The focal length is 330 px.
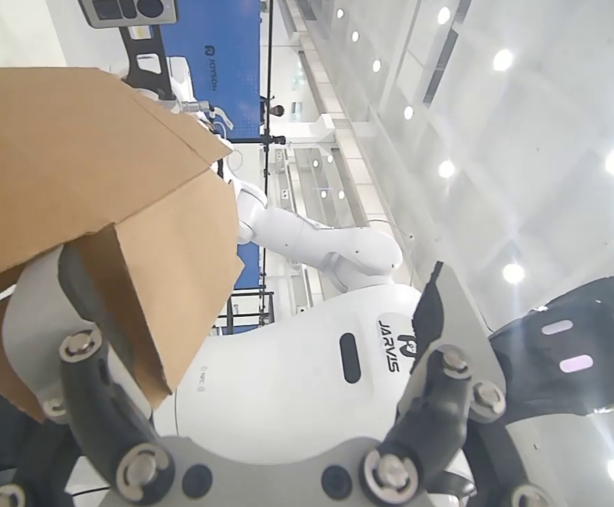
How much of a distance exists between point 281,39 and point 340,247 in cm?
876.8

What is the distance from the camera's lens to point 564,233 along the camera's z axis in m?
4.147

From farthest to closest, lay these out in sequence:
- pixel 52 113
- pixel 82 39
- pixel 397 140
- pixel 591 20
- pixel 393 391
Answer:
pixel 397 140, pixel 591 20, pixel 82 39, pixel 393 391, pixel 52 113

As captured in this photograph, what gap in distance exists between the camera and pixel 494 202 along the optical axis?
480.9 cm

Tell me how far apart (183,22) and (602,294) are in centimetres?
314.6

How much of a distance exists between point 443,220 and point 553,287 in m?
1.866

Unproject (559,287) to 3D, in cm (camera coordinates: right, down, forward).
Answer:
(305.7, 41.6, 416.1)

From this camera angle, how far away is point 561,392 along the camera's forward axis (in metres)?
0.443

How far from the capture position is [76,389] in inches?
2.55

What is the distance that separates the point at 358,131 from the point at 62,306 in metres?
7.752

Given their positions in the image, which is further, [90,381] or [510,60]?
[510,60]

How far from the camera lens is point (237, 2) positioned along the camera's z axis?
2.460 metres

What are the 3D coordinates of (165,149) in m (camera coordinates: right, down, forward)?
(-0.069, -0.051, 0.152)

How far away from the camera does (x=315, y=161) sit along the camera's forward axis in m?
7.711

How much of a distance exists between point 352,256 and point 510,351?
0.924 ft

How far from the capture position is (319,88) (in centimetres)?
781.4

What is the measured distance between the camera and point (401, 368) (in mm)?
417

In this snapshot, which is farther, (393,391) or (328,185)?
(328,185)

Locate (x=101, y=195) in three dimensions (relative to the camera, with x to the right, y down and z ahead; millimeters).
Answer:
(-71, -20, 105)

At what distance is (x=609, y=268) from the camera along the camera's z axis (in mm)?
3711

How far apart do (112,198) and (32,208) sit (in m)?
0.027

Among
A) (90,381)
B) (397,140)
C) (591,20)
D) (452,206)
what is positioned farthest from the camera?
(397,140)
